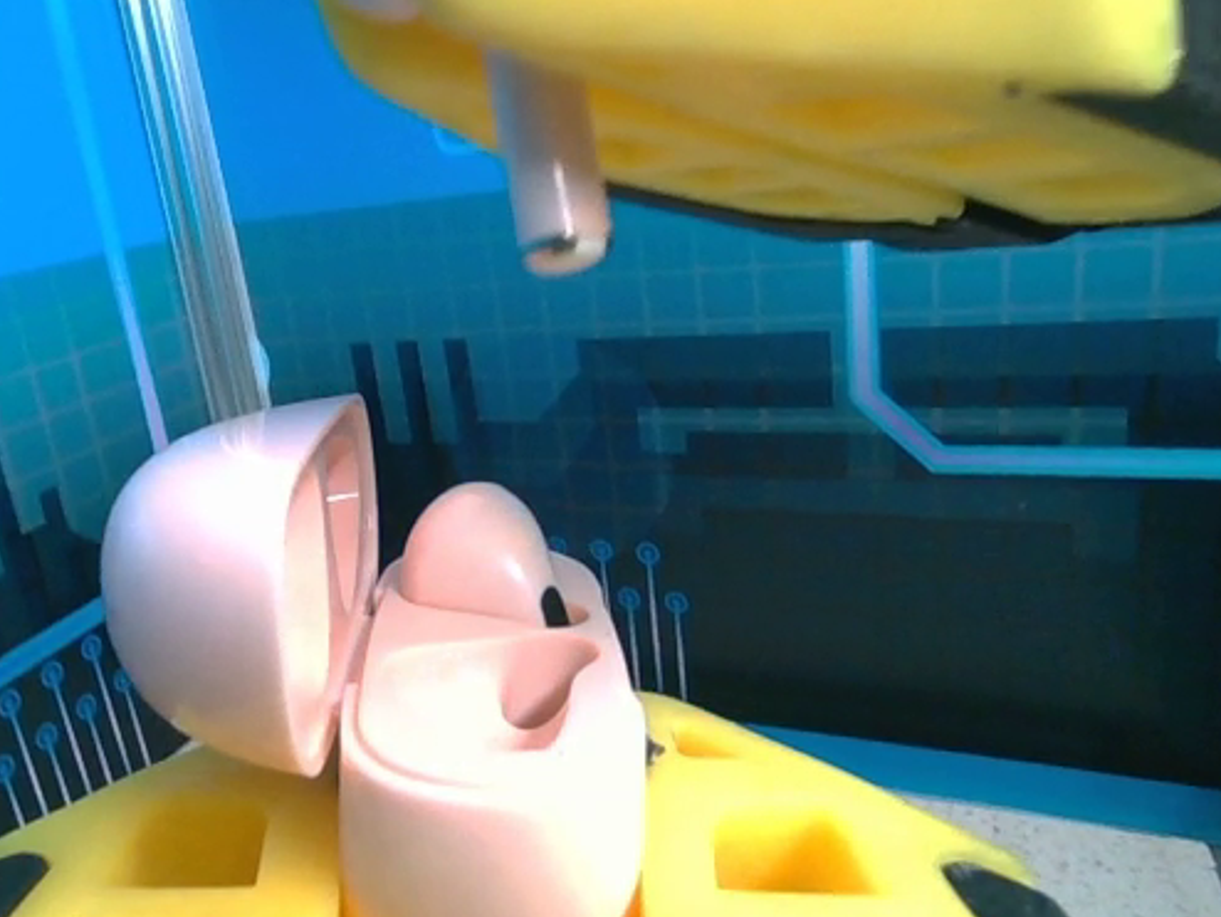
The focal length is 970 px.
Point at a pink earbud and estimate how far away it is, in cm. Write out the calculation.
Pixel: (473, 552)
Opposite edges: (409, 536), (550, 560)
Span in the image = √((550 − 409)² + (560 − 536)²) = 143 px
Physical span ≈ 1.2 cm
Depth = focal length × physical span / span in the image = 970 × 1.2 / 143 = 8.1 cm
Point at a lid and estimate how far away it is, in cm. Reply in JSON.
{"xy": [243, 530], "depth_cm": 6.4}
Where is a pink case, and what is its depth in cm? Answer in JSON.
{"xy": [490, 725], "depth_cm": 6.5}
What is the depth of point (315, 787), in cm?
7.1
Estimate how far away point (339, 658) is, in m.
0.071
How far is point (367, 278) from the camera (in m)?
0.749
